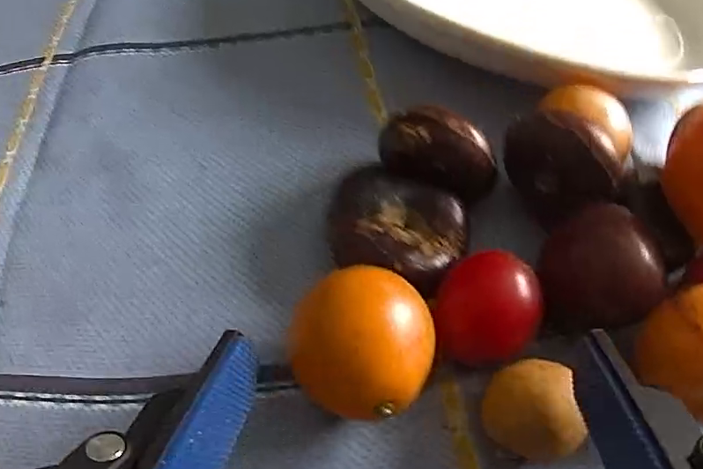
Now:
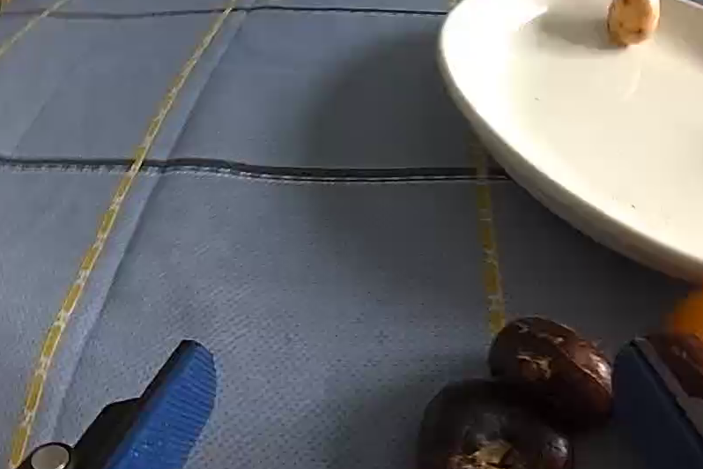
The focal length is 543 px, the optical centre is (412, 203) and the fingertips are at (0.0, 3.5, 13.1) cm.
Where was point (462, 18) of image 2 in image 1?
out of view
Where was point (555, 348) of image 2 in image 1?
[430, 119]
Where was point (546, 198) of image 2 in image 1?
[417, 30]
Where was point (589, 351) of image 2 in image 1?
[462, 120]
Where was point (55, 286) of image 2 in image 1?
out of view
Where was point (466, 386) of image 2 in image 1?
[362, 170]
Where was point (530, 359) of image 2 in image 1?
[409, 129]
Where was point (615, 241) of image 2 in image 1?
[482, 57]
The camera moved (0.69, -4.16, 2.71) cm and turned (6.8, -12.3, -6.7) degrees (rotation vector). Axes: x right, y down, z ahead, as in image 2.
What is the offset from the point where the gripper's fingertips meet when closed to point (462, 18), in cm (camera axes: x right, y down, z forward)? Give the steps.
Same point in image 1: out of view, so can't triangulate
Depth by eye ≈ 26.2 cm
Right of the camera ≈ 2.5 cm
Down from the camera ≈ -9.3 cm
Offset = (right, down, depth) - fingertips = (2.5, -9.3, 26.2) - (0.0, 3.5, 13.1) = (2.5, -12.8, 13.1) cm
Would closing now pinch that exact spot? no
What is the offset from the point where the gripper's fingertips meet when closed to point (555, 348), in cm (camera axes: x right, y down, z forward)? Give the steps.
Same point in image 1: (430, 119)
Lens distortion: small
With the camera's turn undone = (430, 119) rotated by (-6.8, 12.3, 6.7) degrees = (555, 192)
Disparity in y = 192 - 348 = -156 px
Pixels from centre = 192 - 203 = -11 px
Depth = (focal length × move down - pixels from centre × move ahead) / disparity = (543 × (-4.16) - (-11) × 2.71) / (-156) = (-2258.88 - (-29.81)) / (-156) = -2229.07 / (-156) = 14.3 cm
Right of the camera ≈ 4.0 cm
Down from the camera ≈ 4.0 cm
Offset = (right, down, depth) - fingertips = (4.0, 4.0, 14.3) - (0.0, 3.5, 13.1) = (4.0, 0.5, 1.2) cm
Would closing now pinch that exact spot? maybe
